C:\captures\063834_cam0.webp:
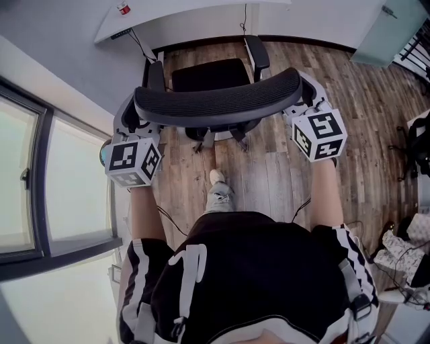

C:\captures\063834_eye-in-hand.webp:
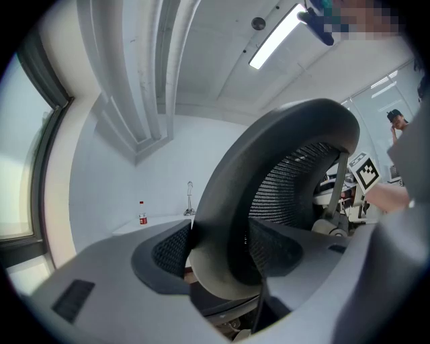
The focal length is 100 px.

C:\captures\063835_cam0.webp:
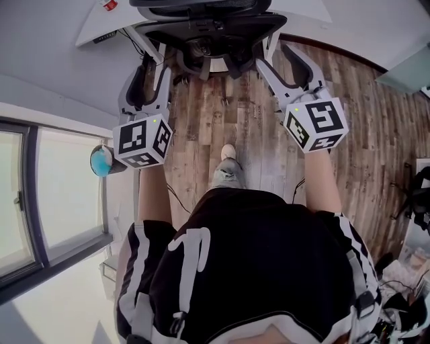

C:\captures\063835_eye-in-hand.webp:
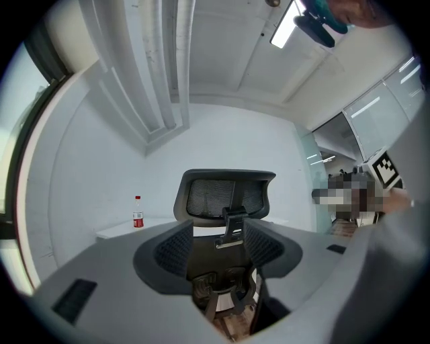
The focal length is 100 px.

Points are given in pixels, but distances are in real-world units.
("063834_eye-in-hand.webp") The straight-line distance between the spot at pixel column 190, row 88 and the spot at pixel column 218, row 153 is 5 ft.
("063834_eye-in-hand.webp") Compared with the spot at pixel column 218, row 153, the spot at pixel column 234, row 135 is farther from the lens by 1 ft.
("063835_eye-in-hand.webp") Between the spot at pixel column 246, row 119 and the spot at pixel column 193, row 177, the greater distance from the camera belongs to the spot at pixel column 246, row 119.
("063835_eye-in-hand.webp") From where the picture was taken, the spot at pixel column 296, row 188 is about 4 ft away.
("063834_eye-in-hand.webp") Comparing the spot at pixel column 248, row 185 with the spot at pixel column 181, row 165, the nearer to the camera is the spot at pixel column 248, row 185.
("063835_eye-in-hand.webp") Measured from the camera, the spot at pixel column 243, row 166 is 4 ft away.
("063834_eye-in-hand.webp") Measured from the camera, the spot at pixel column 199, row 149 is 5 ft away.
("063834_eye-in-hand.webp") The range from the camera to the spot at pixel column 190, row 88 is 6 ft.
